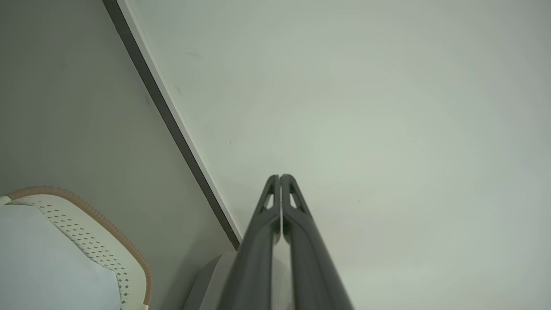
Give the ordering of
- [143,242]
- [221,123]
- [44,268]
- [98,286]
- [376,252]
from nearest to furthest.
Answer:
[44,268]
[98,286]
[143,242]
[221,123]
[376,252]

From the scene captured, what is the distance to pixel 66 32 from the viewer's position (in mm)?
398

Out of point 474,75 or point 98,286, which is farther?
point 474,75

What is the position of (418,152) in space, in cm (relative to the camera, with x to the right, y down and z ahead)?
(41.9, 1.2, 60.1)

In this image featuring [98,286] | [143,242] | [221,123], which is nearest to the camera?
[98,286]

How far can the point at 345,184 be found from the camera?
710mm

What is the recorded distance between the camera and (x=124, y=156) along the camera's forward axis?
495 millimetres

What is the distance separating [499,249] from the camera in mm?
751

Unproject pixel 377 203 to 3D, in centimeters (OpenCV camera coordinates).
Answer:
(36.8, 19.7, 73.8)

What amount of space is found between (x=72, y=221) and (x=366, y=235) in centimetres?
90.0

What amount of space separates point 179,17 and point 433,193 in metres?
0.90

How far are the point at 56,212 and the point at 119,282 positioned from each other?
174 millimetres

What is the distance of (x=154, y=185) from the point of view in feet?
1.88

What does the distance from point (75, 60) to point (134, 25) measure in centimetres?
17.1

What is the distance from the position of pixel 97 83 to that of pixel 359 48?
0.59 metres

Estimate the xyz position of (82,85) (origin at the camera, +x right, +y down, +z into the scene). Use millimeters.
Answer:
(-396, -131, 421)

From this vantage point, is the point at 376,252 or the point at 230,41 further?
the point at 376,252

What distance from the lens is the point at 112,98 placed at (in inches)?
18.97

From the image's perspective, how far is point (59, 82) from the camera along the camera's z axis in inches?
14.99

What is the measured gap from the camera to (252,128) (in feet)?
2.10

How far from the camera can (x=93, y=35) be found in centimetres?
45.0

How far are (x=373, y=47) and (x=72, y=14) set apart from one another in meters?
0.65
